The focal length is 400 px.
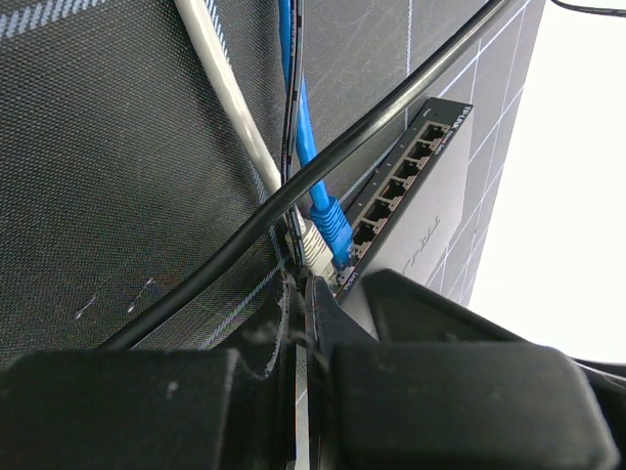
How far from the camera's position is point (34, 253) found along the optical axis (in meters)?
0.082

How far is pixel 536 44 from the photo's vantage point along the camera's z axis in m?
0.421

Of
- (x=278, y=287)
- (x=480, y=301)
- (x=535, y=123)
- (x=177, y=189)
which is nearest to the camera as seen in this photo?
(x=177, y=189)

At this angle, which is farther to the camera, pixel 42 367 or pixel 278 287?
pixel 278 287

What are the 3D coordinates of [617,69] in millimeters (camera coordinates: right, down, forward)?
(301, -164, 397)

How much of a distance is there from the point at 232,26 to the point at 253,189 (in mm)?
49

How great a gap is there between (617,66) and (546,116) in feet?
0.258

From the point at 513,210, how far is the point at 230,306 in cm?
52.7

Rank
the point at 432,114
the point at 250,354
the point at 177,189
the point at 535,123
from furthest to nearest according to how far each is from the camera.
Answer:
the point at 535,123 → the point at 432,114 → the point at 177,189 → the point at 250,354

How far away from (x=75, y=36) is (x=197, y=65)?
30 mm

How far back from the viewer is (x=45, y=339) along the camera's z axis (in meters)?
0.091

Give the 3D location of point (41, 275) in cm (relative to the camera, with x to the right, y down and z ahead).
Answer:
(-5.8, 0.9, 8.5)

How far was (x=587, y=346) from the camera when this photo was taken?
0.648 metres

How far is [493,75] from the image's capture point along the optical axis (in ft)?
1.077

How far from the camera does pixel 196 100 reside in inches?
4.04

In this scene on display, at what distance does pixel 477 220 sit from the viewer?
498 millimetres

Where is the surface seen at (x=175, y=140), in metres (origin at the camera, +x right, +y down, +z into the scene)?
(-0.035, -0.024, 0.102)

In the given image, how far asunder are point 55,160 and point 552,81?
1.630 ft

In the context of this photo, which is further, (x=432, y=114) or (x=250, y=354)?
(x=432, y=114)

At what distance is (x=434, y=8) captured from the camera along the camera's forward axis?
0.196m

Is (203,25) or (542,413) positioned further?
(203,25)

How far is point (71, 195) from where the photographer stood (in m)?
0.084
